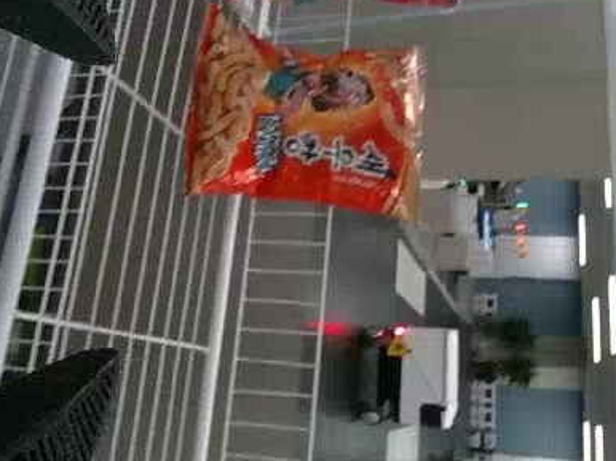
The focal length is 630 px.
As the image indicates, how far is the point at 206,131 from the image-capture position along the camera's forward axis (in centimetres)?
51.5

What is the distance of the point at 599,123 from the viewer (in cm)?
174.6

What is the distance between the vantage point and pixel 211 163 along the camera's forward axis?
0.510m

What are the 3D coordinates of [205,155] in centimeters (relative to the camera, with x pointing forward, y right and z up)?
(51.3, -8.2, 6.1)

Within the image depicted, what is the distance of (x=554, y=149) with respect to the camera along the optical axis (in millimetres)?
1940

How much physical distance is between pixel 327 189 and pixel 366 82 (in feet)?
0.329

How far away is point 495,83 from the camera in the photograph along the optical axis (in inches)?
62.86

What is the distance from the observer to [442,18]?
66.58 inches

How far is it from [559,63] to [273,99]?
4.157 feet

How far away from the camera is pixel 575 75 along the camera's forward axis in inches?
60.33

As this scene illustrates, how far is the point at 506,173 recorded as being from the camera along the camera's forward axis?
217.8cm

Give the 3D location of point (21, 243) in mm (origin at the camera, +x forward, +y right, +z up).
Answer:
(347, -152, -6)

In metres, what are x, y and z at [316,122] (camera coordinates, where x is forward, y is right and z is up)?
(0.537, 0.008, 0.093)

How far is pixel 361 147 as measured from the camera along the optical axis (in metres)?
0.537
